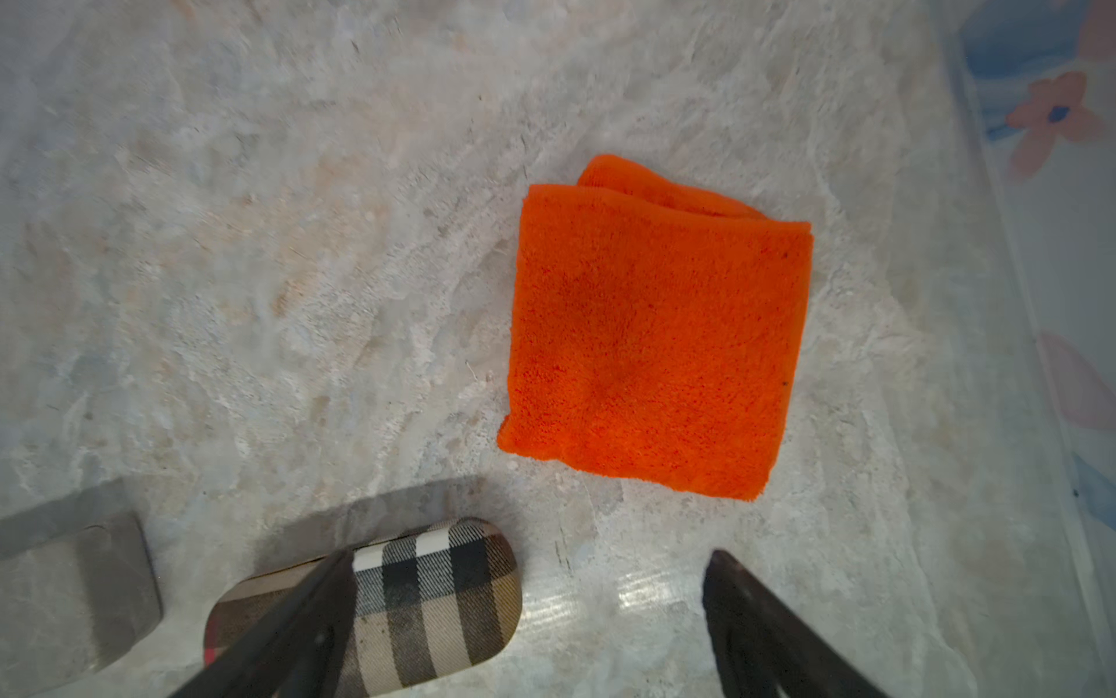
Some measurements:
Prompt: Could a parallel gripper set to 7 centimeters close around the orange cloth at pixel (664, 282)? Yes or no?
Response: no

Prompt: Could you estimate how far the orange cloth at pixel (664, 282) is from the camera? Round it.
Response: around 0.20 meters

